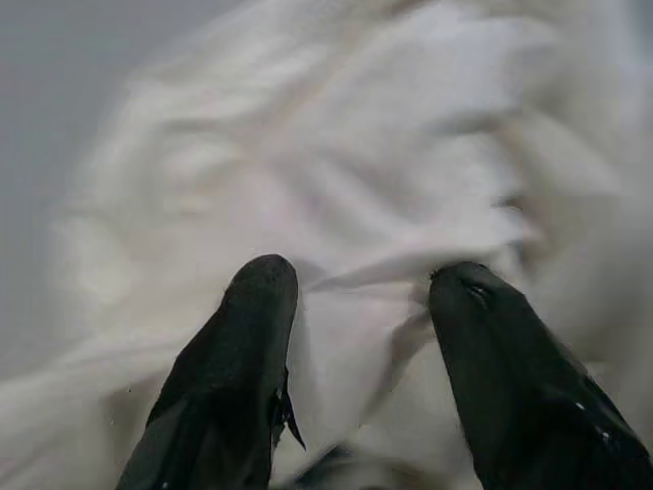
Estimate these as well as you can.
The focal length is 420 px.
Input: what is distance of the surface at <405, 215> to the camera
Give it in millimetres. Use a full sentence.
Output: Along the camera's viewing axis, the surface at <405, 215> is 109 millimeters out.
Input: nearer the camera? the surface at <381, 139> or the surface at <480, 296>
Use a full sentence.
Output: Of the surface at <381, 139> and the surface at <480, 296>, nearest the camera position is the surface at <480, 296>.
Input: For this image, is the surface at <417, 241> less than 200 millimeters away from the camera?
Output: Yes.
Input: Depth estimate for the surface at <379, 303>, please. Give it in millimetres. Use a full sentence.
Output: Relative to the camera, the surface at <379, 303> sits at a depth of 106 millimeters.
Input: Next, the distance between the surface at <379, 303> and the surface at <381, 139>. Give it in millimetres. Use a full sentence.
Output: The real-world distance between the surface at <379, 303> and the surface at <381, 139> is approximately 45 millimeters.
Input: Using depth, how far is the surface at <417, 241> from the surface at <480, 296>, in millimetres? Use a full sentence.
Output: The surface at <480, 296> lies at a distance from the surface at <417, 241> of about 28 millimeters.
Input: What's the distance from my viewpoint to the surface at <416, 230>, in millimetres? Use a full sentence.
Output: The surface at <416, 230> appears at a camera distance of 107 millimeters.
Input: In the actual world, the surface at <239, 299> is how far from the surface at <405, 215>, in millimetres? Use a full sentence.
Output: The estimated distance from the surface at <405, 215> to the surface at <239, 299> is 52 millimeters.
